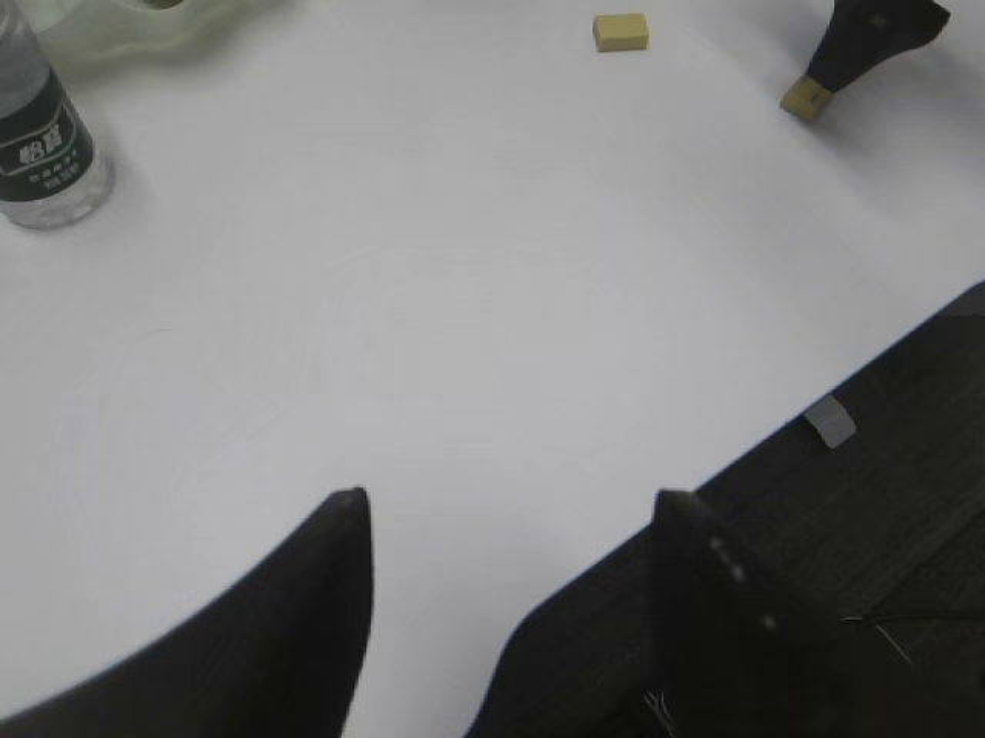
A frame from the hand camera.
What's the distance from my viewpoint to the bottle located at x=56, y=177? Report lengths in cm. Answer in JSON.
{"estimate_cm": 37.5}
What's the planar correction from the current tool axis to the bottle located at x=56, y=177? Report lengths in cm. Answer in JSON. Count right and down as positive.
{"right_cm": -21.8, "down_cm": -1.3}
